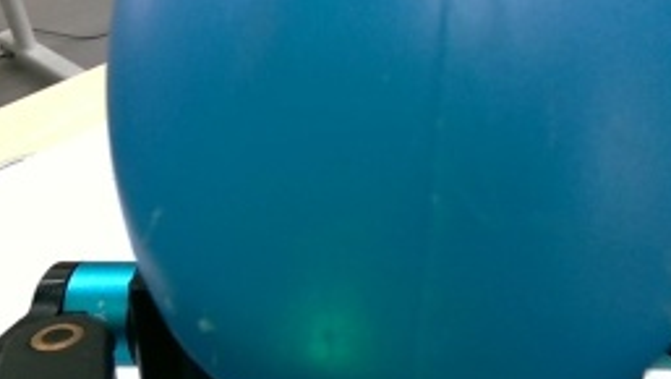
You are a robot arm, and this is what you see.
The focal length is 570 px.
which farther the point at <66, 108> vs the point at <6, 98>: the point at <6, 98>
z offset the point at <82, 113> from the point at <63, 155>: 6.0 centimeters
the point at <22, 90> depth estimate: 154.1 centimeters
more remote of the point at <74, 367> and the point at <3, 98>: the point at <3, 98>
